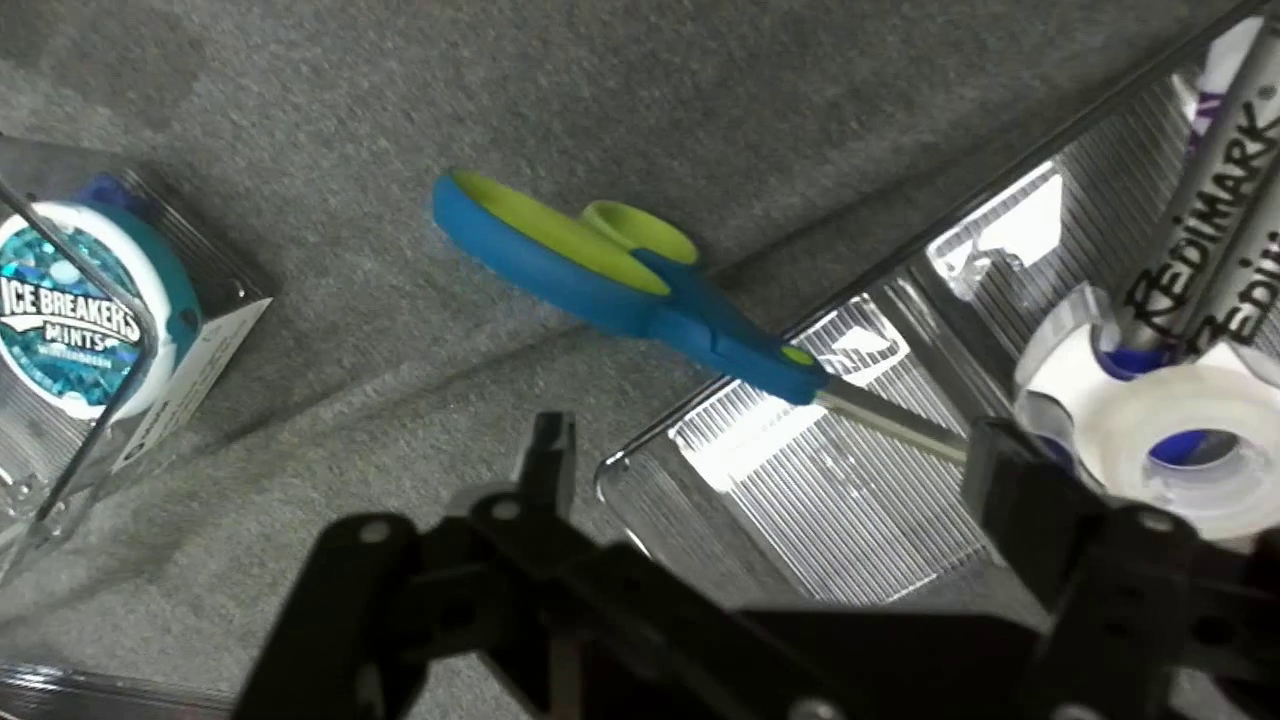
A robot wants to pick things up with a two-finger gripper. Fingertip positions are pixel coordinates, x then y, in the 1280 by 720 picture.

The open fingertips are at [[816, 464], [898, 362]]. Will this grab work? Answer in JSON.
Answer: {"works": false, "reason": "misses"}

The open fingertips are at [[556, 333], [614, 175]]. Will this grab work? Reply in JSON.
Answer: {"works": true}

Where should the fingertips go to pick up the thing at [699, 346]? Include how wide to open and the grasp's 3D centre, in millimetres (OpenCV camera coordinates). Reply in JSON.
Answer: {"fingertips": [[606, 352], [681, 232]], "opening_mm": 40, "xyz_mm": [1, -19, 200]}

